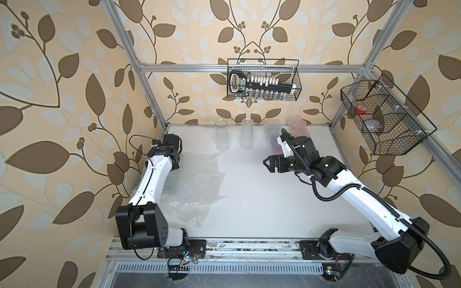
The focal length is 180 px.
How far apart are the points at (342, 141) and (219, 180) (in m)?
0.868
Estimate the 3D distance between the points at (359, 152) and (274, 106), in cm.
55.8
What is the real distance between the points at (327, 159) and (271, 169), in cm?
20.5
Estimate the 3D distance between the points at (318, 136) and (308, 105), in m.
0.210
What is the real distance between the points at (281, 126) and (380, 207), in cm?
84.5
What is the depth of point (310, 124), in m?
1.261
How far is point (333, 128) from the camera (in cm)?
125.7
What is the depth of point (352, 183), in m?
0.475
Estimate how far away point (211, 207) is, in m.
0.876
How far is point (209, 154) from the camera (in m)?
1.070
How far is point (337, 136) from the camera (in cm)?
122.5
